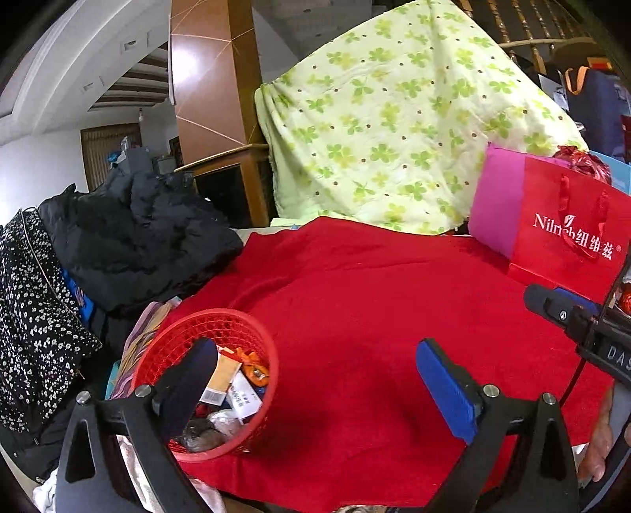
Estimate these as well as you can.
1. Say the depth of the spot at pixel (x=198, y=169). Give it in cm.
99.2 cm
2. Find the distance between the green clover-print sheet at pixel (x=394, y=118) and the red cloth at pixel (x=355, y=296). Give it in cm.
89.0 cm
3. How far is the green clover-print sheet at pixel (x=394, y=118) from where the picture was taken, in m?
0.927 m
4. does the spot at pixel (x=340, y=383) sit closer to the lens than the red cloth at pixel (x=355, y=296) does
yep
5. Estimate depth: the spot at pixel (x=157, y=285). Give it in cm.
49.3 cm
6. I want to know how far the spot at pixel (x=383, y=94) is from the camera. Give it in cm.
88.7 cm
